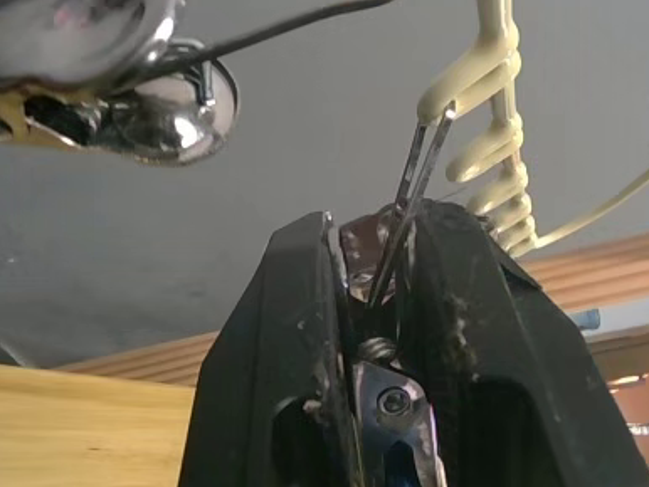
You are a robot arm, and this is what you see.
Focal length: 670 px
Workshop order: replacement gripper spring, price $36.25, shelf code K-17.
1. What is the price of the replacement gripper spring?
$36.25
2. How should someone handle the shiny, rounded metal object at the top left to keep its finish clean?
Hold it gently by its edges or with a soft cloth so the polished surface isn't smudged or scratched.
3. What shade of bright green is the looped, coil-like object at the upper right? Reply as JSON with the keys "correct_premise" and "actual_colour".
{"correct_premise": false, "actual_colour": "cream or pale yellow"}
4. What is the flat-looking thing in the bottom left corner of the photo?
It is a piece of light yellowish wood.
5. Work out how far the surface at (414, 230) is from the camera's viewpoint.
approx. 8.9cm
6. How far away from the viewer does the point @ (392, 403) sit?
approx. 8.5cm
